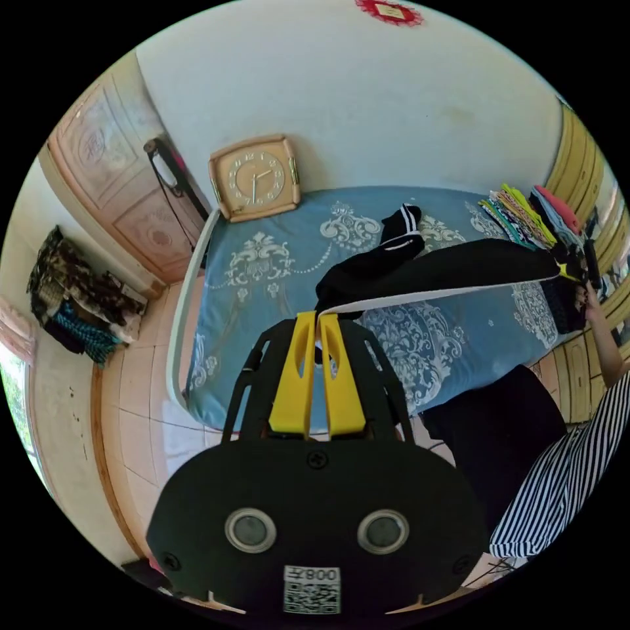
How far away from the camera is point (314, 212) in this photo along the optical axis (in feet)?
2.424

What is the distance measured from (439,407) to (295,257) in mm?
714

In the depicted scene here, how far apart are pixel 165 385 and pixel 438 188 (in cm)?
231.2

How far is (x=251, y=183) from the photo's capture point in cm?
67.2

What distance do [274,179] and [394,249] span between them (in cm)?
60.8

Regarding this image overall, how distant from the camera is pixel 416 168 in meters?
0.693

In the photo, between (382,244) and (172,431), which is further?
(172,431)

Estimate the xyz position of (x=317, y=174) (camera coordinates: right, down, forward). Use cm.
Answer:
(-0.7, -71.5, 74.2)

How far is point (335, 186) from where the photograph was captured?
0.809 metres

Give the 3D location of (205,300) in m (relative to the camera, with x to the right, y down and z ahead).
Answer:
(-0.422, -0.077, 0.610)

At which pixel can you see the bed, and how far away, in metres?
[275, 262], 0.648 metres

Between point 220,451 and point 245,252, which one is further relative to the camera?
point 245,252

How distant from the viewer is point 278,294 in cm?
58.7

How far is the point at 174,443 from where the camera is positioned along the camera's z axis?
92.9cm

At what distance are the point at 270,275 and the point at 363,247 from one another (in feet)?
1.144

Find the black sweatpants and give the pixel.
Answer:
(453,272)

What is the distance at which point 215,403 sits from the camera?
45.2 centimetres

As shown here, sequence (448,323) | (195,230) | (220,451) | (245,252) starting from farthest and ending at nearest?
(195,230) → (245,252) → (448,323) → (220,451)

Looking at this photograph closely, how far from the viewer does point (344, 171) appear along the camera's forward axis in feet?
2.403
